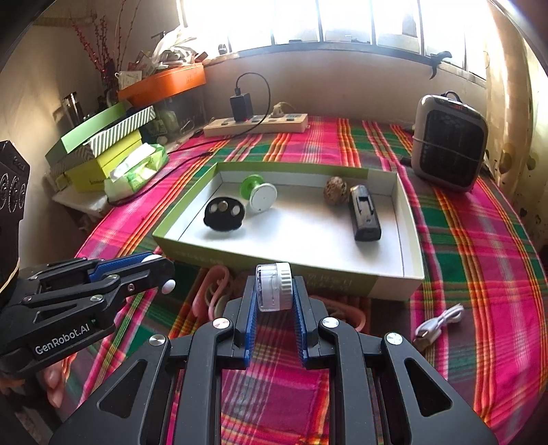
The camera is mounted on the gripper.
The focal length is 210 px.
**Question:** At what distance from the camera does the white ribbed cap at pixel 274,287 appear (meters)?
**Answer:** ~0.105 meters

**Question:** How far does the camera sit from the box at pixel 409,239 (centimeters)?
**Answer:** ~15.9 centimeters

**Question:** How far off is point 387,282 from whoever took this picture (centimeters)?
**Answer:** ~12.9 centimeters

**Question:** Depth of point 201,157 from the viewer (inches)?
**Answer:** ~15.3 inches

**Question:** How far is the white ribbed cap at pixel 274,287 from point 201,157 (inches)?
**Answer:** ~14.3 inches

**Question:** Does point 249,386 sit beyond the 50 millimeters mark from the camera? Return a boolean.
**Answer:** True

